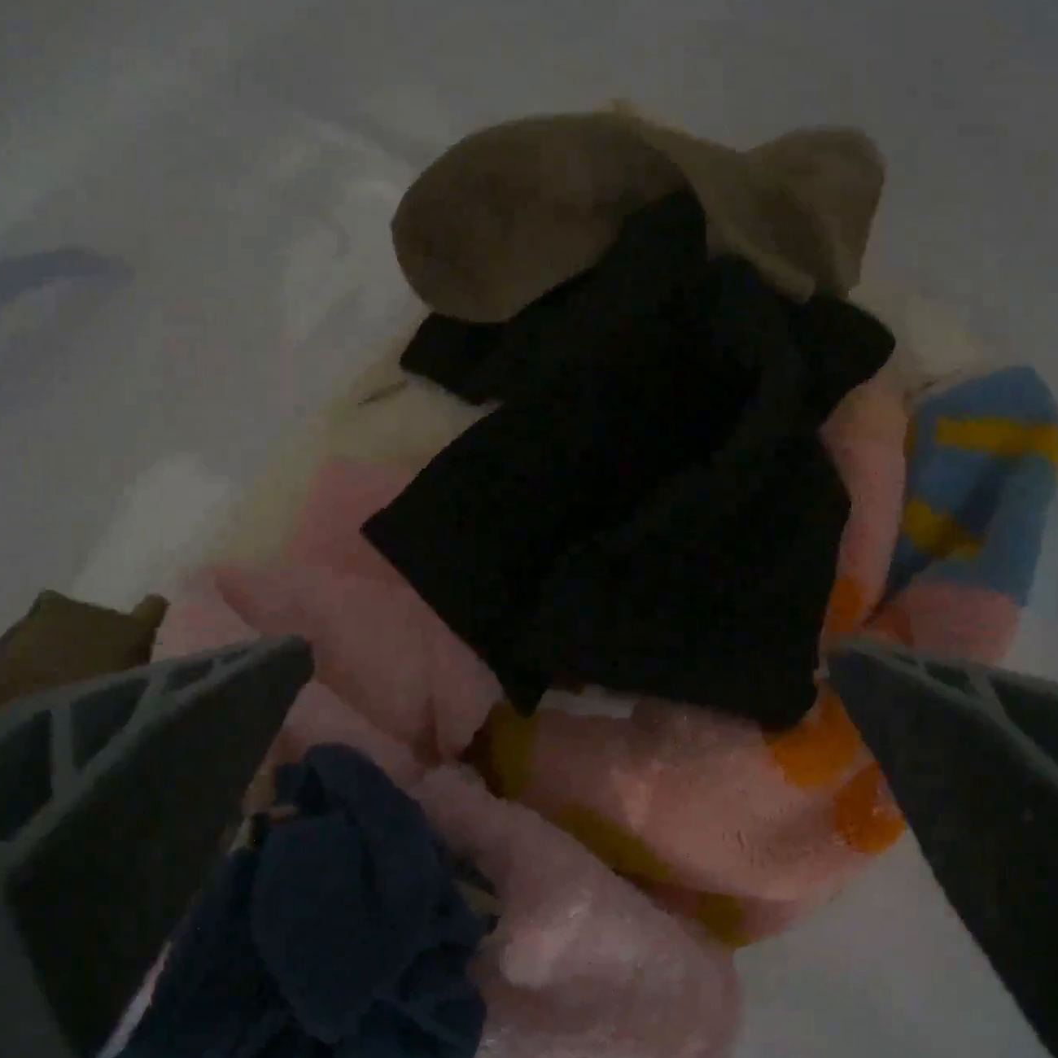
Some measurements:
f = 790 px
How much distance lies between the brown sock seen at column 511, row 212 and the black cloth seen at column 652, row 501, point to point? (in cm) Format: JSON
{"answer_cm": 13.1}
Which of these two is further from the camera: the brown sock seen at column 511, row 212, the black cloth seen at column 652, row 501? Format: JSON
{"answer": "brown sock"}
